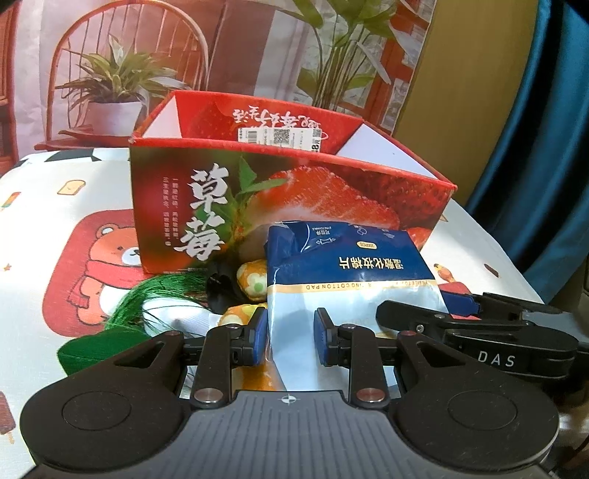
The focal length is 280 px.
> Relative to the camera, is the point at column 239, row 119 nearer than the point at column 311, row 256?
a. Yes b. No
b
> Relative to the camera, is the point at column 413, row 273 nearer than the point at column 324, row 36?
a. Yes b. No
a
> Relative to the camera, is the point at column 448, row 58 nearer than the point at column 306, row 245?
a. No b. Yes
a
> does the point at column 80, row 209 sit further than 540 millimeters away from the lens
a. Yes b. No
b
> How much is the distance from the point at column 80, row 209 to the point at column 324, row 36?
a. 641 millimeters b. 313 millimeters
a
> If you stretched a string from the point at column 239, row 119 straight to the point at column 448, row 58, how long would it be?
a. 309 millimeters b. 647 millimeters
b
> Checking: how far is the point at column 413, row 273 from the point at column 311, row 256?
a. 79 millimeters b. 118 millimeters
a
